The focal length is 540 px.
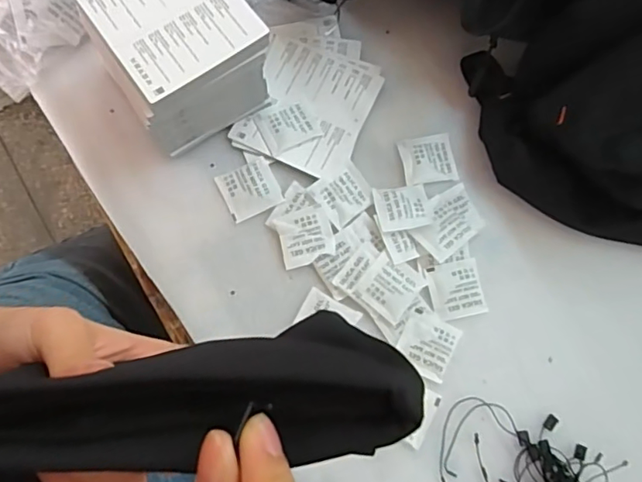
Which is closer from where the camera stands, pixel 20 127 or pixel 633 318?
pixel 633 318

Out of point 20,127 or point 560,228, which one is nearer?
point 560,228

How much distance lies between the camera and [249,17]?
357 millimetres

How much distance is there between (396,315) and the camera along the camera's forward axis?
15.19 inches

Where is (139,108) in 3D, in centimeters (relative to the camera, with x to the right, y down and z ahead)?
(-11.7, -8.5, 34.8)

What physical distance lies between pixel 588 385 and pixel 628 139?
0.578 ft

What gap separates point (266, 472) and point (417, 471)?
26.7cm

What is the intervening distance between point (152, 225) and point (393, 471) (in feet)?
0.807

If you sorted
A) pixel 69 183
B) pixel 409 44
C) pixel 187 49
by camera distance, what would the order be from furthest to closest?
pixel 69 183 > pixel 409 44 > pixel 187 49

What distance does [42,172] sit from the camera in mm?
1175

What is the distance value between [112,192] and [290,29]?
0.194 meters

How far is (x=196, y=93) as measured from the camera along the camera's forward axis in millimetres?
353

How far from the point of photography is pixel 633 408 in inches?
15.47

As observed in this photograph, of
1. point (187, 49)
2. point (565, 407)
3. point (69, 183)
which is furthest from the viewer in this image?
point (69, 183)

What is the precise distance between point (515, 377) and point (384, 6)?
0.314 m

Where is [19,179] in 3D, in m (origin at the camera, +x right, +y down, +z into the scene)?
(-0.650, -0.133, 1.168)

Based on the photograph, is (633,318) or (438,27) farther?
(438,27)

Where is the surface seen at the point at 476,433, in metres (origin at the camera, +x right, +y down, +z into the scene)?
(0.109, 0.134, 0.378)

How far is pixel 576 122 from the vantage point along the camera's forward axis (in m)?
0.368

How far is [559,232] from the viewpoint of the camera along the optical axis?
1.372 ft

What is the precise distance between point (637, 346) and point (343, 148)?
26.7cm

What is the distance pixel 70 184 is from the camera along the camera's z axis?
1.174 meters

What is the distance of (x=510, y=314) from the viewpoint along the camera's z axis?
1.313 ft
